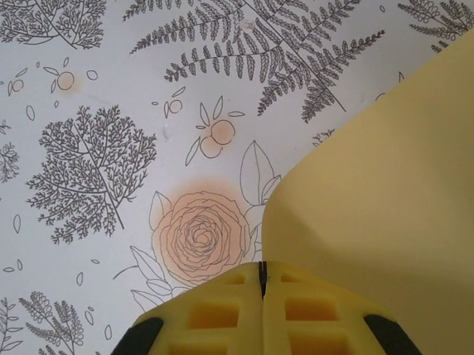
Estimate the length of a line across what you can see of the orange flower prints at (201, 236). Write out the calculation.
Actual size ≈ 4.1 cm
Edge pixels: (151, 241), (250, 233)
Size in the image = √((250 - 151)² + (241 - 233)²) = 99 px
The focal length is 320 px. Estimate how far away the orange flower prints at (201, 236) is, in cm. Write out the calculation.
Distance from the camera = focal length × actual size / size in the image = 320 × 4.1 / 99 = 13.3 cm
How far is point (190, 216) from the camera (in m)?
0.132
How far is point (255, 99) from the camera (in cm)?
13.6
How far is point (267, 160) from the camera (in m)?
0.131
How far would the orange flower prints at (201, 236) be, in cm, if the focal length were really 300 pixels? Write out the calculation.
Distance from the camera = focal length × actual size / size in the image = 300 × 4.1 / 99 = 12.4 cm
